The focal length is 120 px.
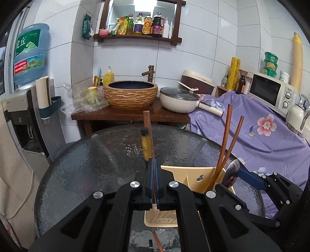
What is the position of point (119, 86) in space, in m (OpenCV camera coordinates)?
(-0.290, -0.358, 0.899)

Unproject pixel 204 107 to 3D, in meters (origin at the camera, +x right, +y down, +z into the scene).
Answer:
(0.335, -0.152, 0.738)

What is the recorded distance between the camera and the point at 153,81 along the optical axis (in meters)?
1.06

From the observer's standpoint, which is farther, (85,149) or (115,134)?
(115,134)

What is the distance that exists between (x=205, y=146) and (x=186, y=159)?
0.464 ft

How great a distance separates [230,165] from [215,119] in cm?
68.3

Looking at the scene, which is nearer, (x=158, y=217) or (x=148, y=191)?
(x=148, y=191)

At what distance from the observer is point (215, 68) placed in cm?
103.0

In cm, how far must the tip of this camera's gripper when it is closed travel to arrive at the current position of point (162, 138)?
40.0

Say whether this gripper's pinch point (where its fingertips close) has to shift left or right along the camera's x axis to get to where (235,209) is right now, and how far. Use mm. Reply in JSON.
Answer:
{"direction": "right", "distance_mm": 53}

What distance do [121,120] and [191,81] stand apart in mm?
617

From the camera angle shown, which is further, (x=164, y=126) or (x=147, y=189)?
(x=164, y=126)

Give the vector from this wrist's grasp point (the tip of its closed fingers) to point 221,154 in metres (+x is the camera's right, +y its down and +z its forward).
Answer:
(0.113, 0.007, 0.046)

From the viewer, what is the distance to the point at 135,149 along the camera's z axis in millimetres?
452

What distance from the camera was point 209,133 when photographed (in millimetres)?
730

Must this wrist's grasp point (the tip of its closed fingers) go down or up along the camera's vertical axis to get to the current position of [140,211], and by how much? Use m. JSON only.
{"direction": "down", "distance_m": 0.169}

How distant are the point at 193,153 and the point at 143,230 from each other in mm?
347

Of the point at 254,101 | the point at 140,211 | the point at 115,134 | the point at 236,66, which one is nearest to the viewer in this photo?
the point at 140,211

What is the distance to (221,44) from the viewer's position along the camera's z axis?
0.87 meters

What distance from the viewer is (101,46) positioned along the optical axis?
0.80m

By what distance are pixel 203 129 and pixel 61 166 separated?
793 millimetres

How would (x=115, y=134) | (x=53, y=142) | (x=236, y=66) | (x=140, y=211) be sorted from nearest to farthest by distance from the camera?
(x=140, y=211), (x=115, y=134), (x=53, y=142), (x=236, y=66)

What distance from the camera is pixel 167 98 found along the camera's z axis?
2.452ft

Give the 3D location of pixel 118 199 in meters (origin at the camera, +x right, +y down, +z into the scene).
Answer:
(-0.024, 0.045, 0.065)

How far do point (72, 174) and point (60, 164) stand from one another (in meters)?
0.08

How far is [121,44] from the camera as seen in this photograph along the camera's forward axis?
0.83 metres

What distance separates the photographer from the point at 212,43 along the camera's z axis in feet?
2.87
